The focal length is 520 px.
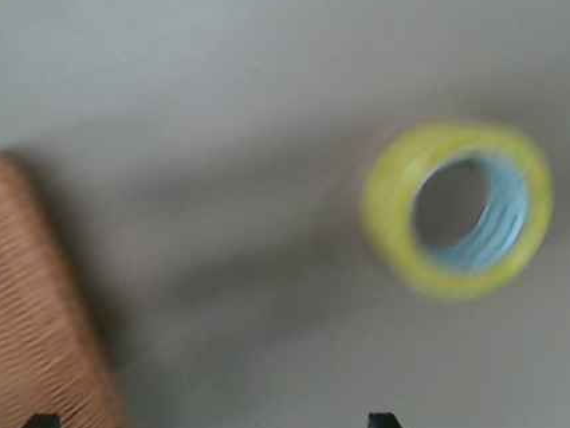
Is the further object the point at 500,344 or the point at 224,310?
the point at 500,344

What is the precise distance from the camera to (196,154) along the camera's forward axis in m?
0.345

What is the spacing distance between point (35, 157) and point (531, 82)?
0.338 meters

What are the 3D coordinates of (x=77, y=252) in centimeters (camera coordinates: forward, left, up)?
(34.5, 14.2, -2.7)

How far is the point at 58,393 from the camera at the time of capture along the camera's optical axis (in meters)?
0.363

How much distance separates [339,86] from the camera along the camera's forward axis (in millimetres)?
350

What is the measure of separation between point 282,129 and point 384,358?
0.193m

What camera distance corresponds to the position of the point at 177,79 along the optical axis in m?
0.332

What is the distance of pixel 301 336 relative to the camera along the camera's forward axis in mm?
388

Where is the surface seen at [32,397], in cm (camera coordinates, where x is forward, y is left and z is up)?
(36.1, 18.3, -13.4)

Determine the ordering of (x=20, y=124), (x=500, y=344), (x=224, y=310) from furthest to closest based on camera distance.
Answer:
(x=500, y=344), (x=224, y=310), (x=20, y=124)

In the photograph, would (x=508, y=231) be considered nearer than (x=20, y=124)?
No

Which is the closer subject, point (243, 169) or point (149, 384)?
point (243, 169)

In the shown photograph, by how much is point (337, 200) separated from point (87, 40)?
19.4 cm

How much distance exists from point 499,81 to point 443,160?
88 millimetres

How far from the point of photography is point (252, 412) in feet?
1.301

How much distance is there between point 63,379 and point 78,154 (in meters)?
0.163

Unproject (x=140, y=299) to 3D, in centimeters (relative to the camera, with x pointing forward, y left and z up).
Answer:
(36.0, 10.3, -6.1)

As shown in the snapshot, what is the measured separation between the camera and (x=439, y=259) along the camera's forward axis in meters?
0.370

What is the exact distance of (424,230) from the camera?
0.383 metres

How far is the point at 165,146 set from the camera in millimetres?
341

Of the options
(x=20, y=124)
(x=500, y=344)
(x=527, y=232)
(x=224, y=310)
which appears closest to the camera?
(x=20, y=124)

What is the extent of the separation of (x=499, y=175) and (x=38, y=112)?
11.98 inches
